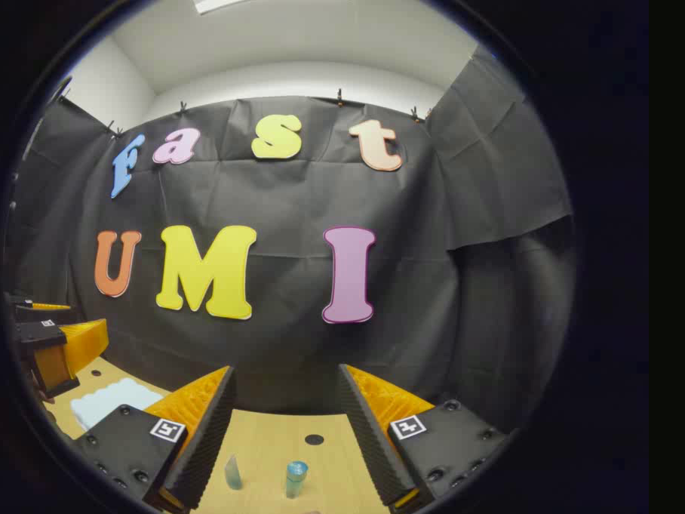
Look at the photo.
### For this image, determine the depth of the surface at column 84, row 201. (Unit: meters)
0.693 meters or so.

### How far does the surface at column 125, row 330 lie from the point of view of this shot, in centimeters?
Around 63.8 centimeters.

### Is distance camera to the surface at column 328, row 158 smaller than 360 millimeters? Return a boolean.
False

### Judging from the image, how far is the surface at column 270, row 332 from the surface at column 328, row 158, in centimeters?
It comes to 69.6 centimeters.

